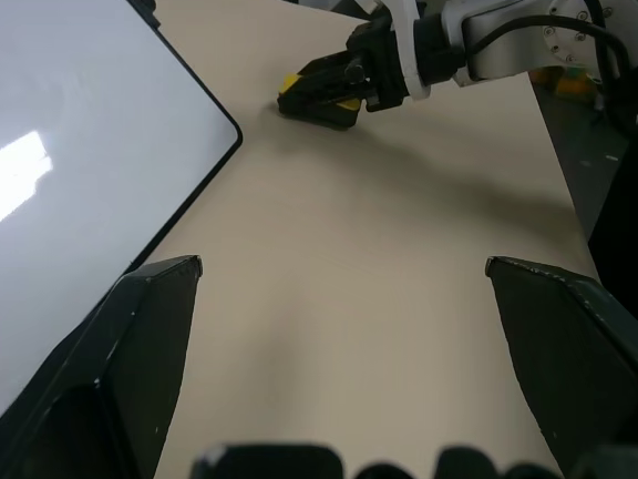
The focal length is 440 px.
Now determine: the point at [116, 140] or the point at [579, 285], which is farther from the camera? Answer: the point at [116, 140]
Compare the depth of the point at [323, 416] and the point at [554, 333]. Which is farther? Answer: the point at [323, 416]
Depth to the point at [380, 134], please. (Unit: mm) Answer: around 368 mm
